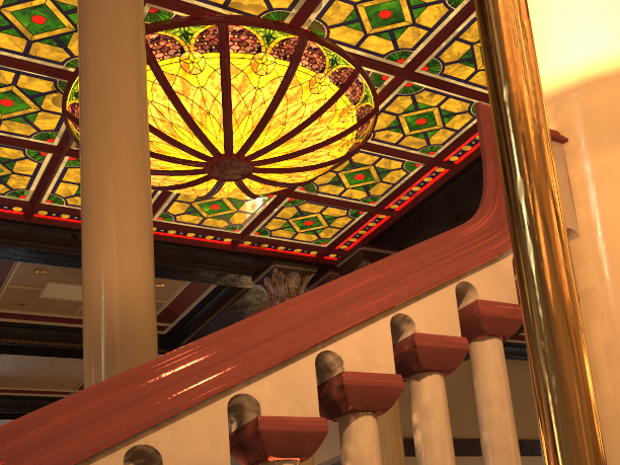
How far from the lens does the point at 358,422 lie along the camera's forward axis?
3.95ft

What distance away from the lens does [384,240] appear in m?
11.9

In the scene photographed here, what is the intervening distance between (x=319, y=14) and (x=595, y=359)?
6735 mm

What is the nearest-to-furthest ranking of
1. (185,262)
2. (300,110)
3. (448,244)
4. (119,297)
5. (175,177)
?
(448,244) → (119,297) → (300,110) → (175,177) → (185,262)

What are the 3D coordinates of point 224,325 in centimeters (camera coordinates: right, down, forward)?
(-129, 144, 1374)

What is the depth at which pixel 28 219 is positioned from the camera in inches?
420

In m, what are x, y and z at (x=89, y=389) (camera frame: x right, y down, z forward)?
(-0.26, 0.19, 1.08)

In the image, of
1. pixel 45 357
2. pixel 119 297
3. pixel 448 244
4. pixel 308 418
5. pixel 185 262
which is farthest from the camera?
pixel 45 357

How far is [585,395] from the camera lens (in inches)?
26.7

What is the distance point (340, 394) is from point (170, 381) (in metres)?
0.23

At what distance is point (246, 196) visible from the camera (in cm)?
989

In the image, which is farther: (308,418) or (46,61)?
(46,61)

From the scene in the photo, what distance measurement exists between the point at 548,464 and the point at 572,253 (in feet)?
3.10

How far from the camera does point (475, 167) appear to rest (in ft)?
33.9

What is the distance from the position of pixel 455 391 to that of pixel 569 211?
49.8 ft

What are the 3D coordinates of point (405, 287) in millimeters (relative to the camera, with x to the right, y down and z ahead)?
(143, 81, 1318)

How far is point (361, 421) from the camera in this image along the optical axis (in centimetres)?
120

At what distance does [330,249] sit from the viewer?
12.1 metres

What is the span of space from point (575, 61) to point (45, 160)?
8.62m

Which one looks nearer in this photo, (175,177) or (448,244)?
(448,244)

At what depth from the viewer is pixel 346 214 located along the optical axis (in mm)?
11277

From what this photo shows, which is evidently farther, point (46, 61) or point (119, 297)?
point (46, 61)

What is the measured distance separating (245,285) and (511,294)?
11.0 metres
